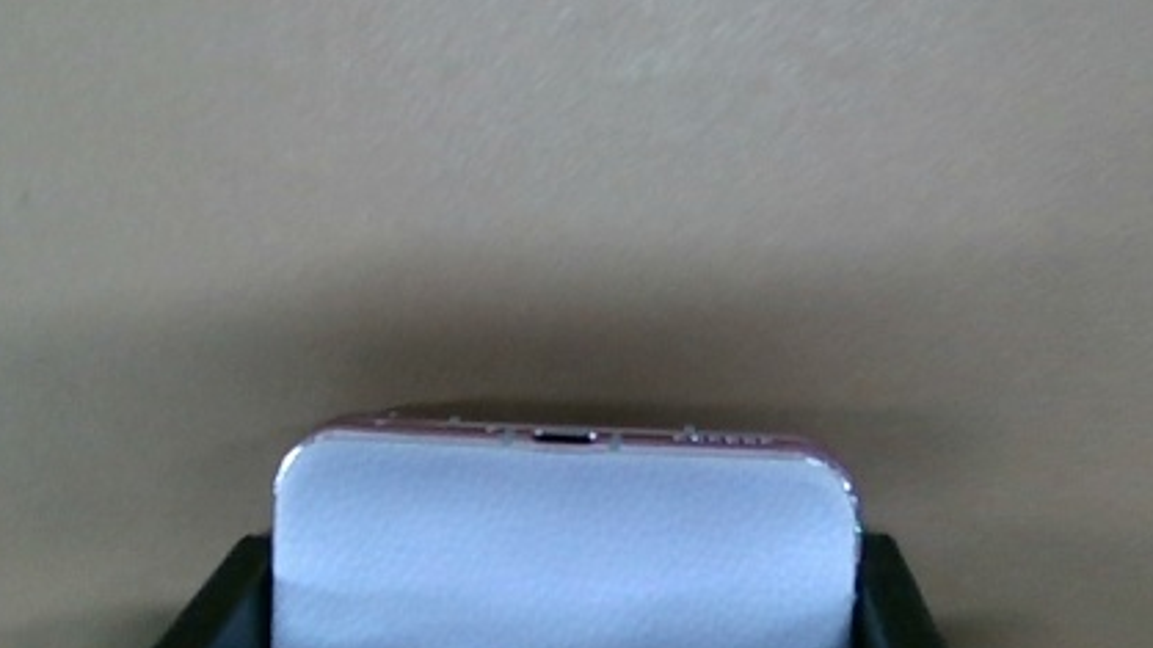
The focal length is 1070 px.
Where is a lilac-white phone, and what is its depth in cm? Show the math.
Position in the image: (533, 624)
Edges: (275, 616), (848, 630)
Size in pixels = sqrt((848 - 275)**2 + (630 - 616)**2) = 573 px
Real size ~ 7.0 cm
Distance from the camera = focal length * real size / size in pixels = 1070 * 7.0 / 573 = 13.1 cm
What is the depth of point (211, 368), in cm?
15.1
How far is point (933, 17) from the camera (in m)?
0.153
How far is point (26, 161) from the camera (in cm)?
15.1
